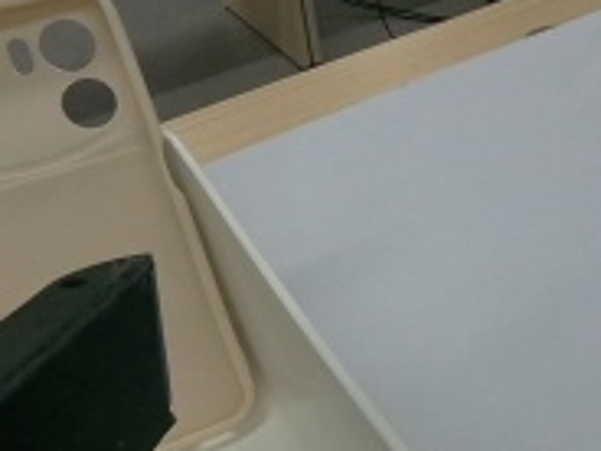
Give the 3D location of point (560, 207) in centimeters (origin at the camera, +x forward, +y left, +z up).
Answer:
(34.7, -13.2, 0.9)

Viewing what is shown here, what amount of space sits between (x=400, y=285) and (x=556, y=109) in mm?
174

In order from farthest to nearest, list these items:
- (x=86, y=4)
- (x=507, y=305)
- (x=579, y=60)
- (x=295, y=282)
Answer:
(x=579, y=60)
(x=295, y=282)
(x=507, y=305)
(x=86, y=4)

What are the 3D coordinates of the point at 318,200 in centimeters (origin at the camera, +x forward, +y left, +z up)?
(38.3, -1.1, 1.3)

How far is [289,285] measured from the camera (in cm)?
33.5

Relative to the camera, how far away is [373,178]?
1.283ft

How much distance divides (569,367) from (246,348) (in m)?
0.128

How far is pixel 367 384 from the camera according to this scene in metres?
0.284

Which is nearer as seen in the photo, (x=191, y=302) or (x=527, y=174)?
(x=191, y=302)

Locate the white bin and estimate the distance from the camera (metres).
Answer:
(279, 315), 0.205 metres

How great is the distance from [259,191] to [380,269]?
0.094m

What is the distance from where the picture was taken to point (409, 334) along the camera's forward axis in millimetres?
300

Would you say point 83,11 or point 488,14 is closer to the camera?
point 83,11

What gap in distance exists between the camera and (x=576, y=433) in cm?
24.9

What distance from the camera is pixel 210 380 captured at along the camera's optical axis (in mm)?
274

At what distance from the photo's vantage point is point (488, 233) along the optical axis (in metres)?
0.340

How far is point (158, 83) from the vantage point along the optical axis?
1.988 m

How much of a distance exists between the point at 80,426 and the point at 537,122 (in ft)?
1.236
